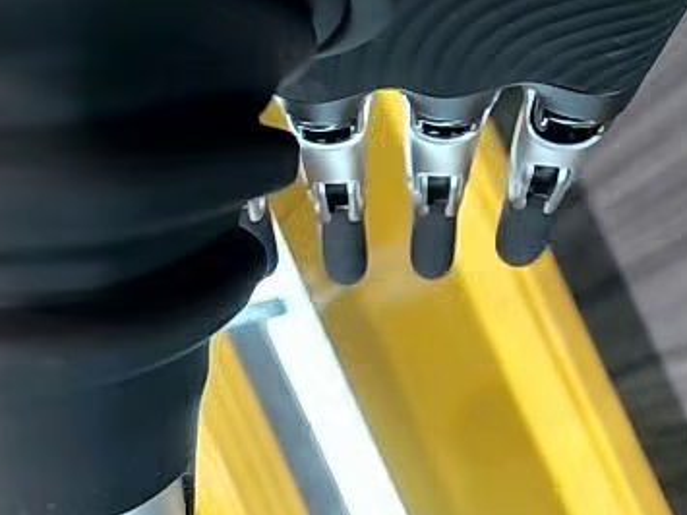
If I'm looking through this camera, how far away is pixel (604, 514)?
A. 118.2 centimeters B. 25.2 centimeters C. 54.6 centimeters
C

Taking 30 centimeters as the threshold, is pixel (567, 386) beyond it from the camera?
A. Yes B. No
A

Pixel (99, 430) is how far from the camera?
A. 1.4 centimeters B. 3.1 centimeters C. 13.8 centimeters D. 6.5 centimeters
D

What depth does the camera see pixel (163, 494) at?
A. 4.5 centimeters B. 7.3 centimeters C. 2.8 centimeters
B

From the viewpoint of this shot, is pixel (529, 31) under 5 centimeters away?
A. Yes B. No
B

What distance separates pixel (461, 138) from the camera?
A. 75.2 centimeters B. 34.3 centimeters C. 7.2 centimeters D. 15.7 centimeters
D

